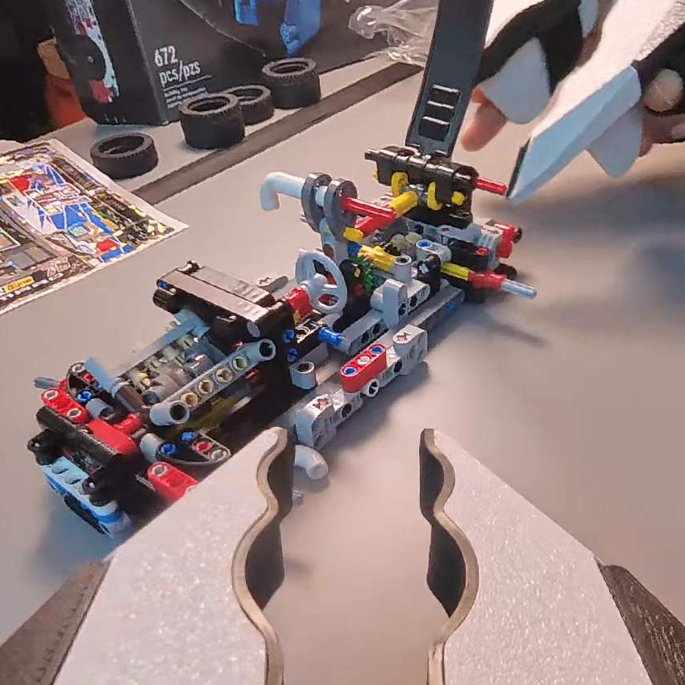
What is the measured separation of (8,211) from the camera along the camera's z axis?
42.9cm

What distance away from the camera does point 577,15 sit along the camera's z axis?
352mm

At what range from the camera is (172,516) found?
101 mm

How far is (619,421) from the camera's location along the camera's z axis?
0.241 m

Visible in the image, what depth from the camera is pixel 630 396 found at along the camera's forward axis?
0.828 feet

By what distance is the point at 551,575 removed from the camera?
3.42 inches

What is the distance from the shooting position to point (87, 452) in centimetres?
21.0

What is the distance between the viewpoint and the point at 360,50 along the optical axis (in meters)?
0.630
